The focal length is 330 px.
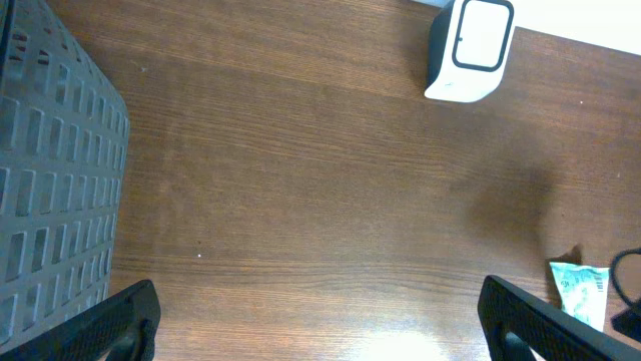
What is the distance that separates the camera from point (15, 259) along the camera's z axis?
0.610ft

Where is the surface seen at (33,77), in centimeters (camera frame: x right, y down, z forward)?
(-16.5, -5.9, 18.4)

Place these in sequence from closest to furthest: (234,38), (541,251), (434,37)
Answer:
1. (234,38)
2. (434,37)
3. (541,251)

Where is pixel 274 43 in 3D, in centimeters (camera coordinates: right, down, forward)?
(-6.5, -18.7, 43.9)

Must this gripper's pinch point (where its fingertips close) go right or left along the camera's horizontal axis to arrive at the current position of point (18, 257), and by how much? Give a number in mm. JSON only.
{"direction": "left", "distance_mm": 178}

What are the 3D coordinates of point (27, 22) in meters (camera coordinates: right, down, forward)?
(-0.161, -0.086, 0.176)

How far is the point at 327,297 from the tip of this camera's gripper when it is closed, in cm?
36.1

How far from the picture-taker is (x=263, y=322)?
41.9 cm

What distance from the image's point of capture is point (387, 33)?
469mm

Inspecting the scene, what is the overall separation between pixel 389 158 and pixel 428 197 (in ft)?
0.262

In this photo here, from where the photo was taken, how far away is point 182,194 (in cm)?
40.8

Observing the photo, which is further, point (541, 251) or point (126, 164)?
point (541, 251)

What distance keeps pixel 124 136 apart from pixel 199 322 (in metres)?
0.244

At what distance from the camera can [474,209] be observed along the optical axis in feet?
1.579

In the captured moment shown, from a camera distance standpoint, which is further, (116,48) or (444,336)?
(444,336)

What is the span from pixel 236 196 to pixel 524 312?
38.0 cm

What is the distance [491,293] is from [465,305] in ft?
1.450

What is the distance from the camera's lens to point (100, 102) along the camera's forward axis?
285 millimetres

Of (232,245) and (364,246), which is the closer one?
(232,245)

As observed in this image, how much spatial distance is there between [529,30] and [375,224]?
0.400 meters

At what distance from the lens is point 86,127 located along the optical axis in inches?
10.29

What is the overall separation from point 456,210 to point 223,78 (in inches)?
14.70

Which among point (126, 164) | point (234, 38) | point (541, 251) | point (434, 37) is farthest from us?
point (541, 251)

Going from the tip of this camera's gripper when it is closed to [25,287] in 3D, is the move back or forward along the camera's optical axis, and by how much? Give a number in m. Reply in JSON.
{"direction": "forward", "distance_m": 0.104}

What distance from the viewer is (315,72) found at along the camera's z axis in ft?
1.467

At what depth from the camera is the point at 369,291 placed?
0.446m

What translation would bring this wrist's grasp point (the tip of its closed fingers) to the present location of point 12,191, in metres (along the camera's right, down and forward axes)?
(-0.169, -0.029, 0.081)
